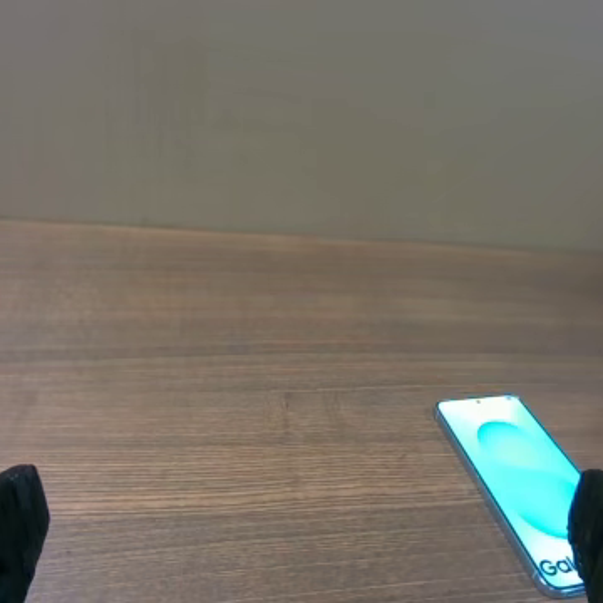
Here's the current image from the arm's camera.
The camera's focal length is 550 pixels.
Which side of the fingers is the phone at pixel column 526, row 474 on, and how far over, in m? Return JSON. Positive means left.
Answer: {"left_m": -0.131}
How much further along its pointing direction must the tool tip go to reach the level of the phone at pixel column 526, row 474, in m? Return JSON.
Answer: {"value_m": 0.186}
